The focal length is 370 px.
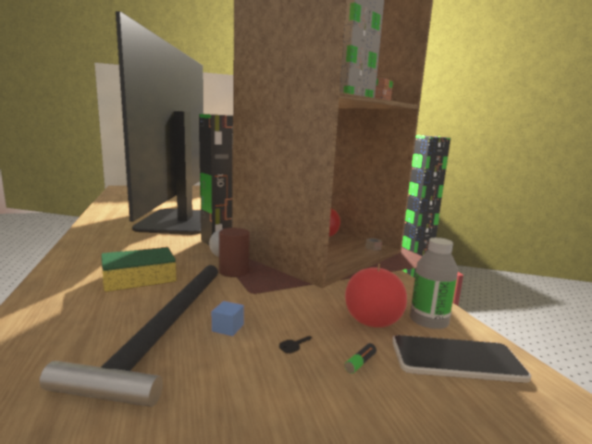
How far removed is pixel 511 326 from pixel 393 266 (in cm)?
213.1

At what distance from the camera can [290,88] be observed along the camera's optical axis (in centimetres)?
59.8

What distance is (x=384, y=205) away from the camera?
32.47 inches

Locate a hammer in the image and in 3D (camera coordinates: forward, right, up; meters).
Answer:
[127, 358], at (0.382, -0.173, -0.140)

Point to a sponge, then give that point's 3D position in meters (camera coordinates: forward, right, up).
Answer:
(138, 268), at (0.582, -0.247, -0.073)

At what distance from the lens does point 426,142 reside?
2.201m

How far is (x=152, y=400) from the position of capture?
34.5 cm

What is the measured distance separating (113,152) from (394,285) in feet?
4.223

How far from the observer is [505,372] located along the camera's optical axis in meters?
0.412

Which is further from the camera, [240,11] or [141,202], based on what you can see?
[141,202]

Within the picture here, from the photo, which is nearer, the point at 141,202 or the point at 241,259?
the point at 241,259

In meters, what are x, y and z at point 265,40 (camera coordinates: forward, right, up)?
(0.618, -0.050, 0.302)

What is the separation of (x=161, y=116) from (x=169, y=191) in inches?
6.86

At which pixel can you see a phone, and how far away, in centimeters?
(459, 359), 43.2 centimeters

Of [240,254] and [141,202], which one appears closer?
[240,254]

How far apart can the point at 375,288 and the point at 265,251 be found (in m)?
0.279

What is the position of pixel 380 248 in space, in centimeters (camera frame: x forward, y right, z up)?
(80.7, 18.4, -5.7)

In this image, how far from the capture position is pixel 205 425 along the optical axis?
330 mm

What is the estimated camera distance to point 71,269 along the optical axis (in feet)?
2.119

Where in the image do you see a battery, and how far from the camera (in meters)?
(360, 358), 0.416 meters

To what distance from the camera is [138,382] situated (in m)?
0.344
